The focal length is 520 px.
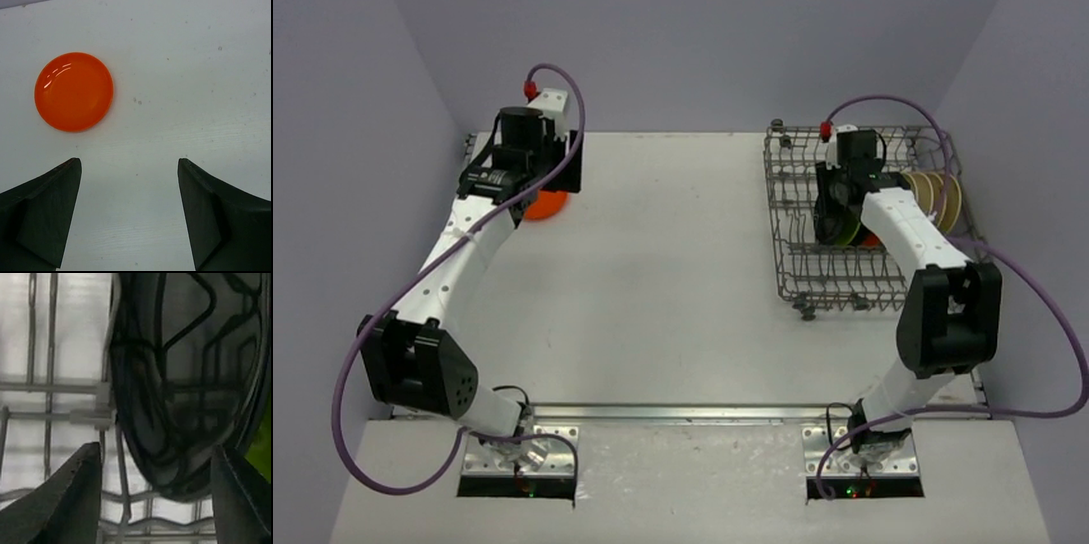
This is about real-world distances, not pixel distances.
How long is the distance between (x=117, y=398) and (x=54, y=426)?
4.5 cm

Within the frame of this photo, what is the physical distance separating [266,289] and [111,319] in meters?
0.135

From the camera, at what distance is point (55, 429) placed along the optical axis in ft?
0.920

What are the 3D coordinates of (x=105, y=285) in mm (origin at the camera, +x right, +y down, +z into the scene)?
(-16, -65, 270)

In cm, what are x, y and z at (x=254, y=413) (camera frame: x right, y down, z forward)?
(3.5, 0.1, 15.0)

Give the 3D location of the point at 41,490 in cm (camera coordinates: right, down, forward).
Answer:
(-1.9, 1.7, 10.8)

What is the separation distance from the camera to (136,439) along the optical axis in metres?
0.228

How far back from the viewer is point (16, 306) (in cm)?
26.6

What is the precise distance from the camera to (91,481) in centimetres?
12.4

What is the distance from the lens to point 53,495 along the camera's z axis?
0.341 feet

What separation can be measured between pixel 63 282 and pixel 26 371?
5.0cm

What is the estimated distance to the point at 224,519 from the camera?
0.116 meters

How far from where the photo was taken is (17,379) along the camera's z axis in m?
0.274

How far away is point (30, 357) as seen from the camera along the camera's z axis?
0.270 m

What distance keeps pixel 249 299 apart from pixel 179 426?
60 millimetres

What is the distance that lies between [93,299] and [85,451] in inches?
5.88

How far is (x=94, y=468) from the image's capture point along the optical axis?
0.130m
